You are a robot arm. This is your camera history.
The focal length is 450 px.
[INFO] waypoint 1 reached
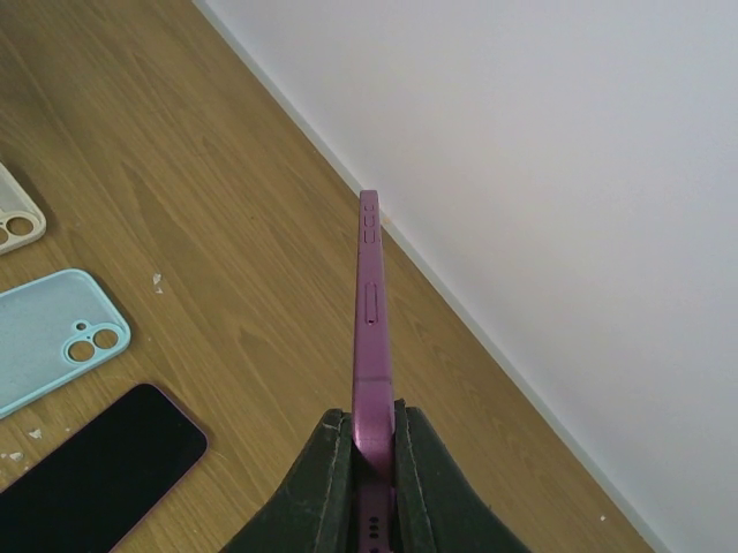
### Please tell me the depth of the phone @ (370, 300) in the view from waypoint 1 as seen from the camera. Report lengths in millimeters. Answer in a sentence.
It's 113 mm away.

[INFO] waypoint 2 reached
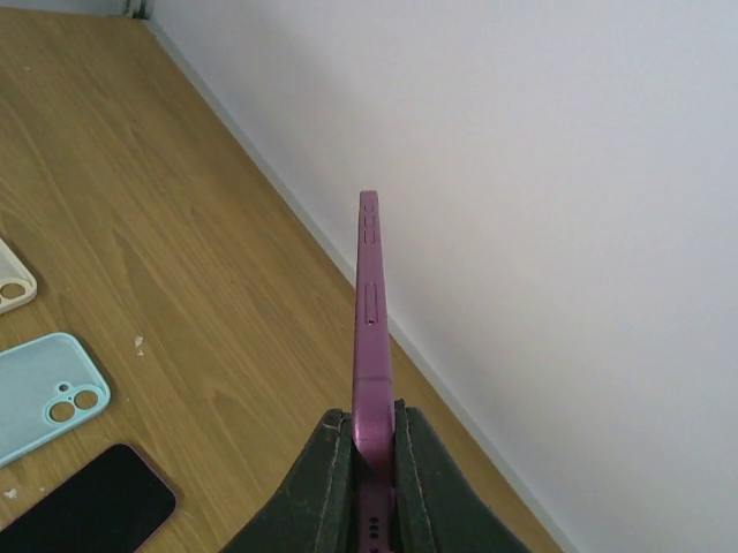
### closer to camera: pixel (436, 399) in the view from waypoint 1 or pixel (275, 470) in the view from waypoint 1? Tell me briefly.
Pixel (275, 470) in the view from waypoint 1, it seems.

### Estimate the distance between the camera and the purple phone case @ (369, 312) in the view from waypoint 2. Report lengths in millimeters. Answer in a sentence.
It's 110 mm away.

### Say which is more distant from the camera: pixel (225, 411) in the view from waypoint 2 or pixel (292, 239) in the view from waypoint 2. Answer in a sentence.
The more distant is pixel (292, 239) in the view from waypoint 2.

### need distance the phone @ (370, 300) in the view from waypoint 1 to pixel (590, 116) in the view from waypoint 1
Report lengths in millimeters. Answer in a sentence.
I'd say 359 mm.

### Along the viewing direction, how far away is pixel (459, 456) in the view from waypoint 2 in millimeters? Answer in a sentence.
The depth is 518 mm.

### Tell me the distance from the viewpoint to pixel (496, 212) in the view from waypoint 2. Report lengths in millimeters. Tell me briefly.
About 462 mm from the camera.

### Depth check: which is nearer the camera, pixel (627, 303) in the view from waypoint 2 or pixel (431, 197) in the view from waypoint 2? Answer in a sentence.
That would be pixel (627, 303) in the view from waypoint 2.

